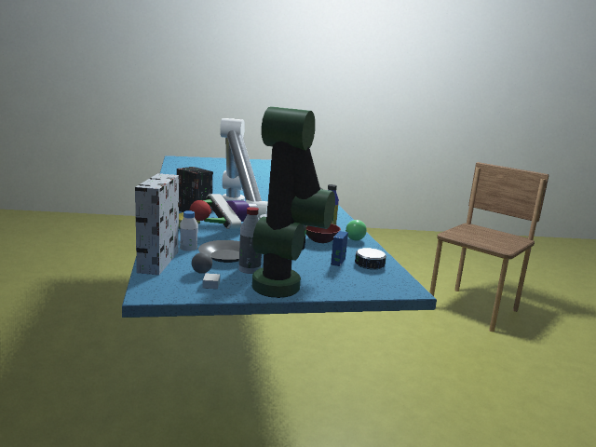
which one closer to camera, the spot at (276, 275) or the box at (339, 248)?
The nearer one is the spot at (276, 275).

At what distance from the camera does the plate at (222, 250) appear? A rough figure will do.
Somewhere near 1.4 meters.

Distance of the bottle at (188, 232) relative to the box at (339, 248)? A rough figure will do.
Estimated: 0.4 meters.

